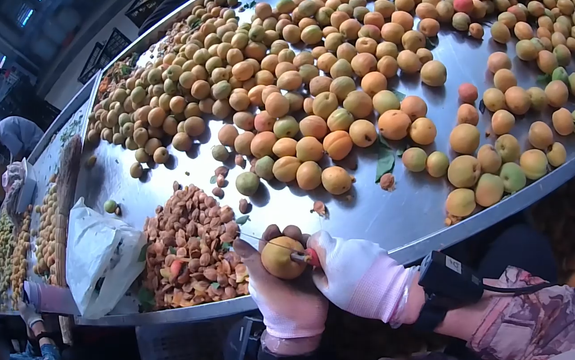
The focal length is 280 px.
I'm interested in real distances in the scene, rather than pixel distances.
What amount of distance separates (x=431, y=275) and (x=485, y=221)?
6.37 inches

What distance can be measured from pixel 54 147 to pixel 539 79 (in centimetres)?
199.1

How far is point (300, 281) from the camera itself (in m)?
0.302

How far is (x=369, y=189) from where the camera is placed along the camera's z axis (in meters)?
0.450

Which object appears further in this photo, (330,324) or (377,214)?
(330,324)

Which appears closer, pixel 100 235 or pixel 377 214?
pixel 377 214

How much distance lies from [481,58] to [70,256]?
3.315 ft

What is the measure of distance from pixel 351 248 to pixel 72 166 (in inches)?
36.12

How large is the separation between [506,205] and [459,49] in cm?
38.3

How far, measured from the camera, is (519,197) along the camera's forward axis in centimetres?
29.6

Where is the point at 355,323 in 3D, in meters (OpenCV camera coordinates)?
(0.125, 0.277, 0.468)

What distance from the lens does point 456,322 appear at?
0.716 ft

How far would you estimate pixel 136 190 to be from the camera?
683mm

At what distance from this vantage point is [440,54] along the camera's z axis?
1.609 feet

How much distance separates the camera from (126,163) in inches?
29.14

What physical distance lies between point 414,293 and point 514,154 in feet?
0.969

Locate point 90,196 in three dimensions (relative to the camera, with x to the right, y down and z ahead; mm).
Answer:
(-676, 61, 763)

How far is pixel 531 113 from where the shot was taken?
36.3cm

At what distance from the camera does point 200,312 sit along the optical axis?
42.1cm

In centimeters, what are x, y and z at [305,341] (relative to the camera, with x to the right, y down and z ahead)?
(1.7, 18.7, 27.9)
